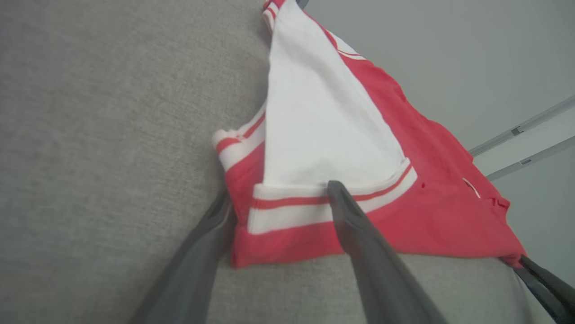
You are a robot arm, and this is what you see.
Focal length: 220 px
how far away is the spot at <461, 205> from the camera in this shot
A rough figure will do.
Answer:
about 21 cm
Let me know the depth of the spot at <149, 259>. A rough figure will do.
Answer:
about 7 cm
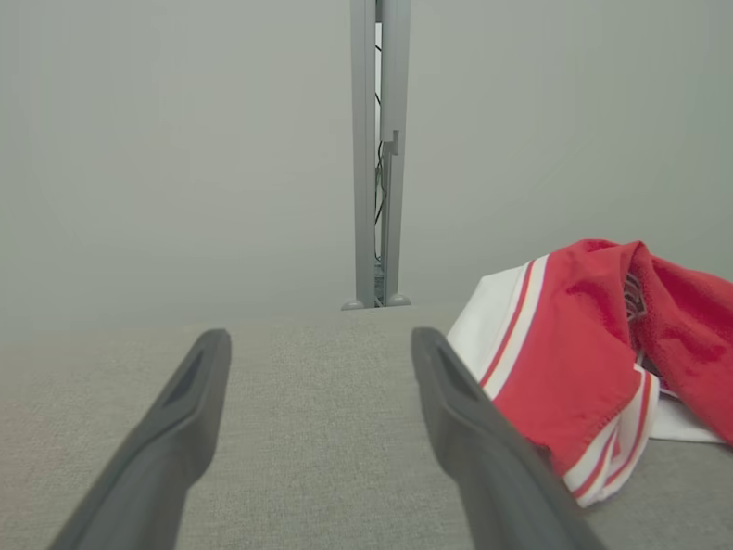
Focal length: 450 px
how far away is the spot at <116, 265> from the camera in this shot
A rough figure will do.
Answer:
about 64 cm
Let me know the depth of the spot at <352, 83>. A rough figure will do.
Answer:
about 60 cm
